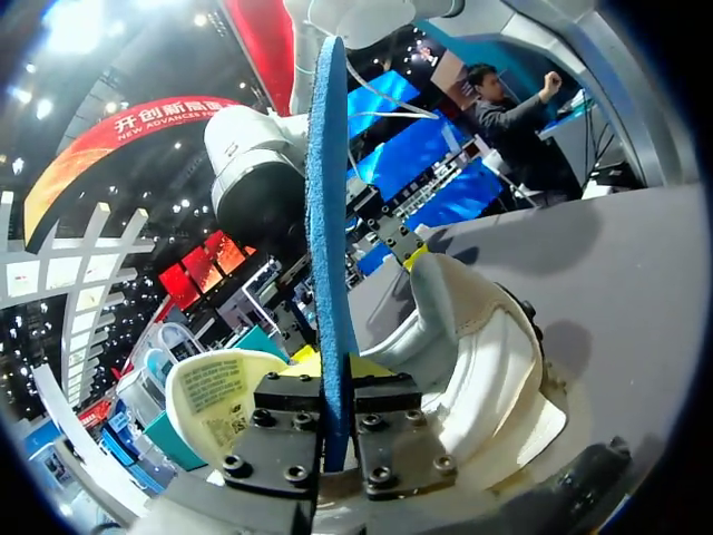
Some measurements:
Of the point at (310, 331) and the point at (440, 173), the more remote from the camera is the point at (440, 173).
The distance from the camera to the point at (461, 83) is 11 feet.
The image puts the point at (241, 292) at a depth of 20 feet.
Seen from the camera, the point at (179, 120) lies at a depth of 9 feet.
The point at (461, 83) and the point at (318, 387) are 18 feet apart.
